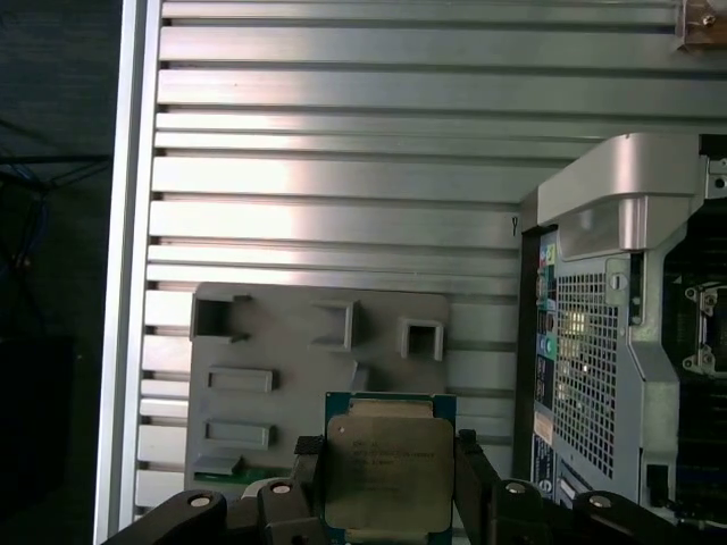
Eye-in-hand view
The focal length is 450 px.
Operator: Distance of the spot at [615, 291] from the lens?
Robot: 0.240 metres
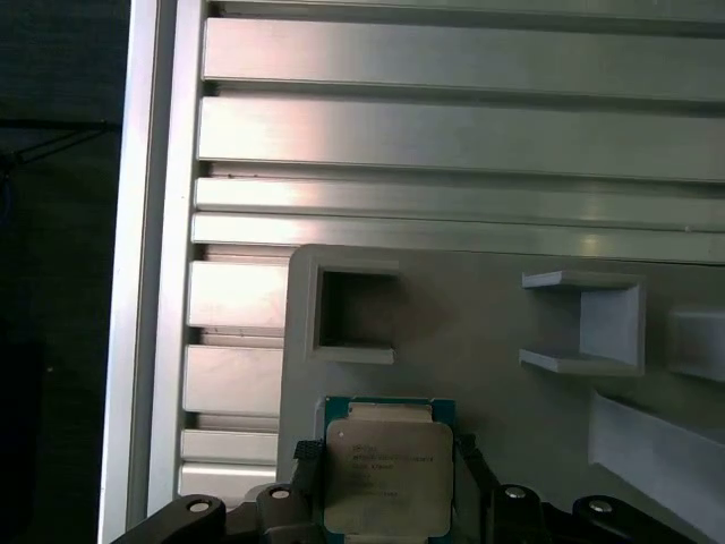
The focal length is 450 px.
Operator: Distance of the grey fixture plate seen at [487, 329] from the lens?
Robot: 0.206 metres
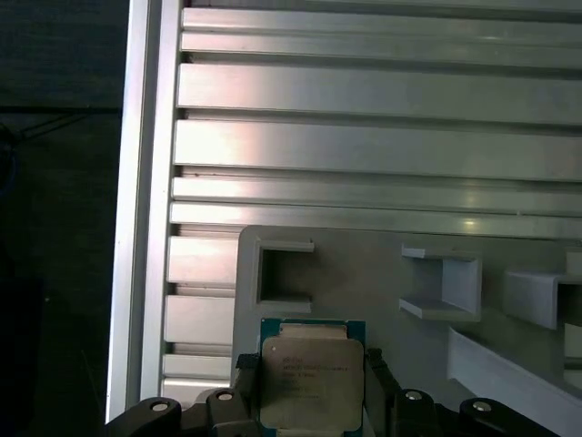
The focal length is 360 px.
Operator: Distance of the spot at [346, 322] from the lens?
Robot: 0.170 metres
